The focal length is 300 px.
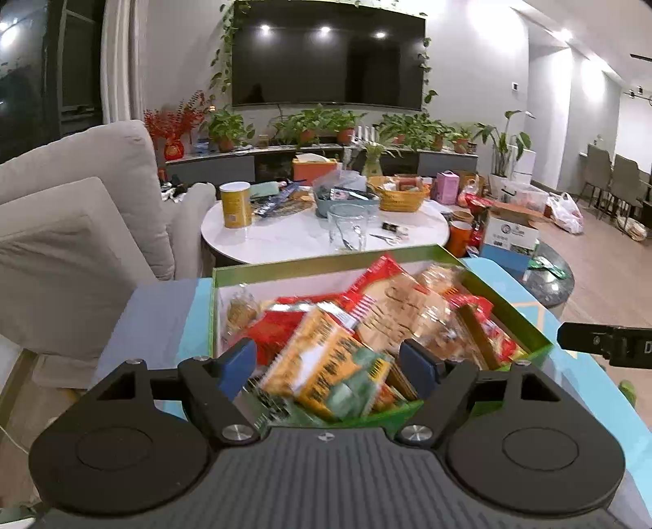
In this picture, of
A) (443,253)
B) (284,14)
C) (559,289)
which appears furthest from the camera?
(284,14)

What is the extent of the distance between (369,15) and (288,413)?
2.74 metres

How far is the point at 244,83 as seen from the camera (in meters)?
1.95

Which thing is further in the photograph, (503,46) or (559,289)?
(503,46)

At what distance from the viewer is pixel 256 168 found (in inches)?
85.11

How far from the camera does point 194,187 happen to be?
0.87 metres

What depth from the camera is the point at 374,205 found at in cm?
83.0

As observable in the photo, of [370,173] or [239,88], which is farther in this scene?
[239,88]

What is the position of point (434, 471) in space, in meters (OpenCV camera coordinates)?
(0.021, 0.039, 0.047)

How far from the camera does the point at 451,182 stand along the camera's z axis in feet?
7.47

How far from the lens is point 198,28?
1634 millimetres

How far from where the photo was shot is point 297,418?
6.93 inches

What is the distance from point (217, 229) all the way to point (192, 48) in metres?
1.97

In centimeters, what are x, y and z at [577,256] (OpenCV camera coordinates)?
(187.9, -11.5, 170.3)

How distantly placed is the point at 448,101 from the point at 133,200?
2.80 meters

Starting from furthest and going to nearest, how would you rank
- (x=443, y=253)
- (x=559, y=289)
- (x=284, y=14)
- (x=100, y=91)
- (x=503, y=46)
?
(x=503, y=46) → (x=284, y=14) → (x=100, y=91) → (x=559, y=289) → (x=443, y=253)

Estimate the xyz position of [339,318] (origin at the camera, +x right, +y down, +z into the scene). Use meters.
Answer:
(0.010, 0.035, 0.230)

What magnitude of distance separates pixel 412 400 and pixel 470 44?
3.20m

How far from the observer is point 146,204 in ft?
1.46

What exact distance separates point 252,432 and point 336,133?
95.84 inches

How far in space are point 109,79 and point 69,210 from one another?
6.493ft

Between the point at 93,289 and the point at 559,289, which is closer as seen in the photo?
the point at 93,289

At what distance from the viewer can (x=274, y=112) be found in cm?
214.9
